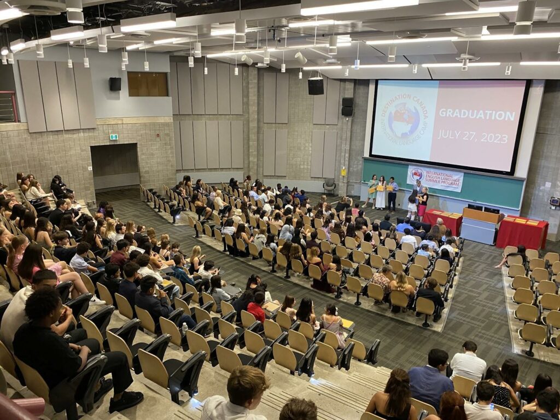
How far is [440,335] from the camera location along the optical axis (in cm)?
762

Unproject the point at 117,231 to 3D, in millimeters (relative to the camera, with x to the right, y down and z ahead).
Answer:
(-3560, 474, 8867)

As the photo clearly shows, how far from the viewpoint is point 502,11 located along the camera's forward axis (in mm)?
6391

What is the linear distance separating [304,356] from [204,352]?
153 cm

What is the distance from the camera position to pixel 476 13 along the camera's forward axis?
723 cm

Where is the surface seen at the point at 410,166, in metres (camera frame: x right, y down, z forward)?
(5.11, -1.70, 15.76)

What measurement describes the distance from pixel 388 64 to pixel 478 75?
9.71ft

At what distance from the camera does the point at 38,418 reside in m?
1.27

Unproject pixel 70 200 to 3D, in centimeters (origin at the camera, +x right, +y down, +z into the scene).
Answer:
(-572, -25, 1102)

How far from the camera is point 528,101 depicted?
12641 millimetres

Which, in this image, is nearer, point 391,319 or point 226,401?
point 226,401

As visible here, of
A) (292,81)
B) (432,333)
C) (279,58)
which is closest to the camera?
(432,333)

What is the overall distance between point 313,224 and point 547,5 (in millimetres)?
7648

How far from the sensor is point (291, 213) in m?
12.4

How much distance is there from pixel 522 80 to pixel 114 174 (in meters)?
15.8

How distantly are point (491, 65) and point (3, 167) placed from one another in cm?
1551

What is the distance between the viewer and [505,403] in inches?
179

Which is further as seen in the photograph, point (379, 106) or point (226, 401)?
point (379, 106)

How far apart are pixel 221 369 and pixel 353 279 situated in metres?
4.08

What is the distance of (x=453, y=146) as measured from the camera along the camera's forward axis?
47.3 ft

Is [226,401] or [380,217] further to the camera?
[380,217]

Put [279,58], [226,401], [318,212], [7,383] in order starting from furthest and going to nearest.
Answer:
[279,58] > [318,212] > [7,383] > [226,401]

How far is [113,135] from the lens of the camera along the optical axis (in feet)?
50.1
